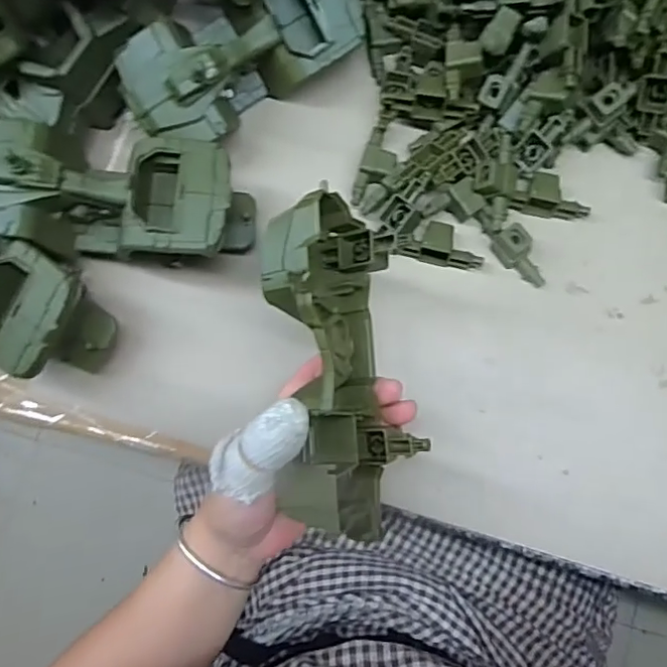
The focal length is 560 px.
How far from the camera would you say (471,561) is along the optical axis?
510mm

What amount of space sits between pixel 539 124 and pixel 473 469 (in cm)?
24.8

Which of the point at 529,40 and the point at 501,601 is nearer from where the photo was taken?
the point at 529,40

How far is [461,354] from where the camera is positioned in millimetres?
400

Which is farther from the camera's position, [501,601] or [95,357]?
[501,601]

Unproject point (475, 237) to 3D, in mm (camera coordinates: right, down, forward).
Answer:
(105, -70, 421)

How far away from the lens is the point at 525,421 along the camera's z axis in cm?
38.6

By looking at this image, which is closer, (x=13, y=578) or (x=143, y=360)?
(x=143, y=360)

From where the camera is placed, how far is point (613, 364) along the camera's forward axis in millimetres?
391

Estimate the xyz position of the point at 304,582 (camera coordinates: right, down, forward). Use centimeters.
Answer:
(-2.6, 22.5, 49.5)

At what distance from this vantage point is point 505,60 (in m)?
0.414

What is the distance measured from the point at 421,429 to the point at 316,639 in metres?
0.219

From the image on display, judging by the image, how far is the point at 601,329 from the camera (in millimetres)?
397

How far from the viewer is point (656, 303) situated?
398mm

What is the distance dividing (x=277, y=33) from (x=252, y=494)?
316 millimetres

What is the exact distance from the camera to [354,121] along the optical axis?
0.457m

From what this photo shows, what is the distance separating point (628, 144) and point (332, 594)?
0.429 meters

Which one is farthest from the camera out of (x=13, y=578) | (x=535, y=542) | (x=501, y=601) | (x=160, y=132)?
(x=13, y=578)

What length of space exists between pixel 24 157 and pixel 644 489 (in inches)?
17.86

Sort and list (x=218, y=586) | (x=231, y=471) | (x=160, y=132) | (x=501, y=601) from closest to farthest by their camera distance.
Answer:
(x=231, y=471), (x=218, y=586), (x=160, y=132), (x=501, y=601)

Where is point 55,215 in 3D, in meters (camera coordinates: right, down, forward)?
(-0.187, -0.079, 0.388)

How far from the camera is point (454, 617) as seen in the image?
468mm

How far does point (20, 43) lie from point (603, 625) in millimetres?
661
